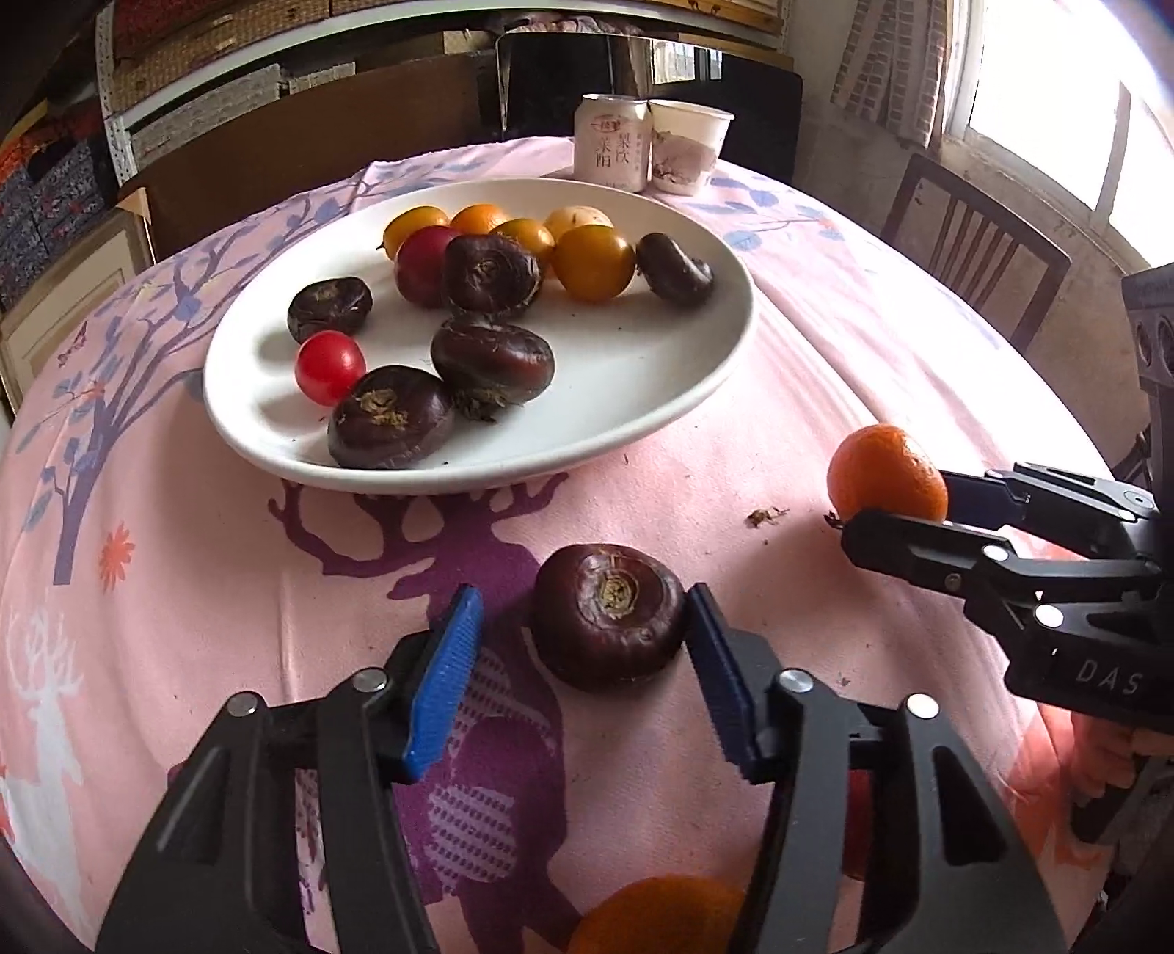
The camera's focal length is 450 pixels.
Q1. If the photo were a map with north at the top, would the red tomato at x=328, y=365 be south of the dark chestnut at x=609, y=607?
A1. no

Q2. After spinning the image a full circle, would the red tomato at x=328, y=365 lie right or left of centre?
A2. left

Q3. Reading the image from its top edge downward, does the red tomato at x=328, y=365 come before the dark chestnut?
A3. yes

Q4. If I crop a thin strip at a time from the right side, which of the dark chestnut or the orange at x=878, y=468 stays in the picture longer?
A4. the dark chestnut

Q5. If the arm slides the dark chestnut to the left in the image, does that move it away from or toward the orange at x=878, y=468?
A5. away from

